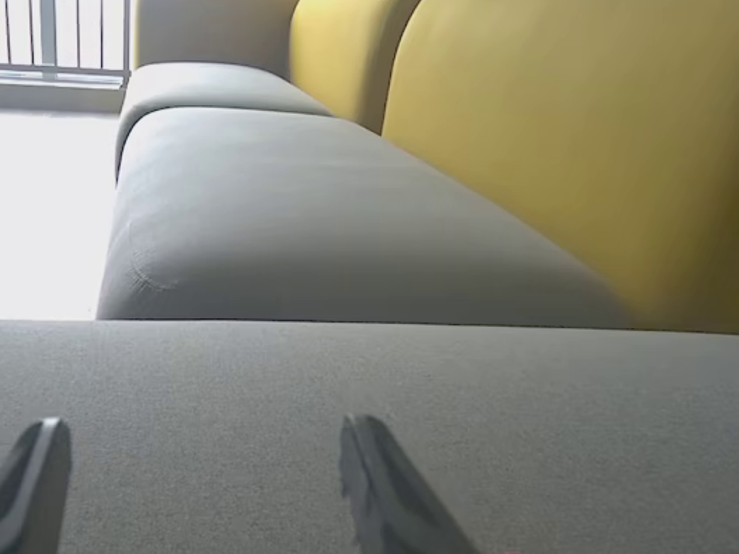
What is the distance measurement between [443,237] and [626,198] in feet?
0.755

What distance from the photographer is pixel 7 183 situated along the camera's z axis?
216.1 centimetres

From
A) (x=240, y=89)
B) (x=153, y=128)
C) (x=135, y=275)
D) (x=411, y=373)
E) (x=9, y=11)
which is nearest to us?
(x=411, y=373)

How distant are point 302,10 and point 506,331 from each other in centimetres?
233.6

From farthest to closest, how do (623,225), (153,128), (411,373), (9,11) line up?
(9,11)
(153,128)
(623,225)
(411,373)

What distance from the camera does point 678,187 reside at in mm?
840

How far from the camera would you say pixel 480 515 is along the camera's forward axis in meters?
0.323

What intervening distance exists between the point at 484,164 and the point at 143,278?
0.731 meters

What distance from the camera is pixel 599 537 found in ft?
1.059

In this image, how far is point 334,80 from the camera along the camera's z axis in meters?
2.121

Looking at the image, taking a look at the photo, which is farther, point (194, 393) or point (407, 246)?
point (407, 246)

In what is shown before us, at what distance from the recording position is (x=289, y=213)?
83.6 centimetres

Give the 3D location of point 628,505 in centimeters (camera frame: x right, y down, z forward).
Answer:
(12.2, 11.0, 35.1)

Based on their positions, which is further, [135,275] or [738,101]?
[738,101]

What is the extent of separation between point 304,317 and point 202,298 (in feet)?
0.345

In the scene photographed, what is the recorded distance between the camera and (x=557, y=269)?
832 mm

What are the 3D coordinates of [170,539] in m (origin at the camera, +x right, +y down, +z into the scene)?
(-0.082, 0.110, 0.270)

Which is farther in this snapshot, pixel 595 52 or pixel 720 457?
pixel 595 52

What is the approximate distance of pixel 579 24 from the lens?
106.9 cm

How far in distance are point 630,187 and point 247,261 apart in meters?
0.471

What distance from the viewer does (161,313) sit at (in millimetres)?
658

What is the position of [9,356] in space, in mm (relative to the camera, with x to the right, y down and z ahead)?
(-228, 48, 402)

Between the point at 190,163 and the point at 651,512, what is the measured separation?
0.861 meters
